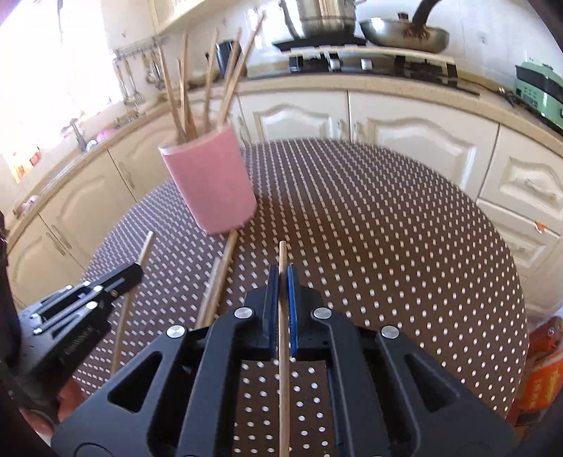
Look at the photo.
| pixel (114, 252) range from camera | 246 mm |
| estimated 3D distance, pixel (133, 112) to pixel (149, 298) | 1437 mm |
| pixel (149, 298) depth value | 184 mm |
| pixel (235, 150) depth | 208 mm |
